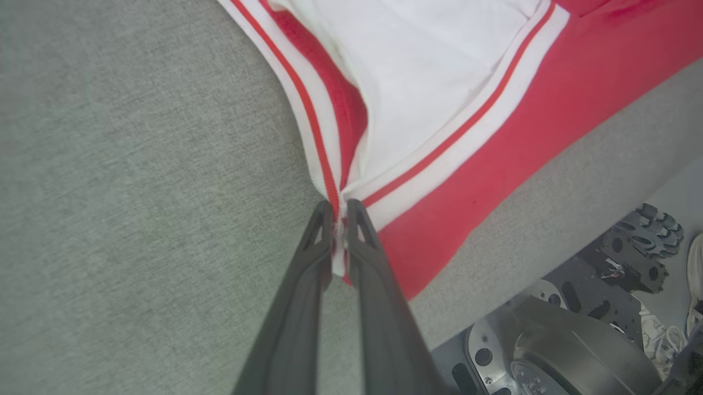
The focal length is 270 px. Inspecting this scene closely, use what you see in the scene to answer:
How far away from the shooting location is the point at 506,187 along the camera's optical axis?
6.11 inches

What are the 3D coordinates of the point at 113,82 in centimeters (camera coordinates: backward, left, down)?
(-11.9, 11.1, -5.0)

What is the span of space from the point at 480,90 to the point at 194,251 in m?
0.169

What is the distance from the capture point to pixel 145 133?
12.1cm

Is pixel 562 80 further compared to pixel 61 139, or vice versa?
pixel 562 80

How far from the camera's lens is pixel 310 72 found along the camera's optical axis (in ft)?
0.409

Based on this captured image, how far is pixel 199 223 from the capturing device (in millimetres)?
127

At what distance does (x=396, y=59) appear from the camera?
13.4 cm

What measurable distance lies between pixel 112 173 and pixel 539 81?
0.746ft

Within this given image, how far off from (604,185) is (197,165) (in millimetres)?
260

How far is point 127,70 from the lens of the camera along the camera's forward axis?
0.120 metres

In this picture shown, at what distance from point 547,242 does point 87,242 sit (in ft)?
0.851

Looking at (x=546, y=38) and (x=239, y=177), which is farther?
(x=546, y=38)

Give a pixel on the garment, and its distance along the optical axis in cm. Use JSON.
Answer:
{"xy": [428, 99], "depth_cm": 13.7}

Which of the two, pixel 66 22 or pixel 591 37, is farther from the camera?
pixel 591 37

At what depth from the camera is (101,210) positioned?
11.8 centimetres

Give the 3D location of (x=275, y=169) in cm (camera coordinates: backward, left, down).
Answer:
(-13.3, 3.7, -1.0)

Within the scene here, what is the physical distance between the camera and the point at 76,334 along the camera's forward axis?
0.386 feet
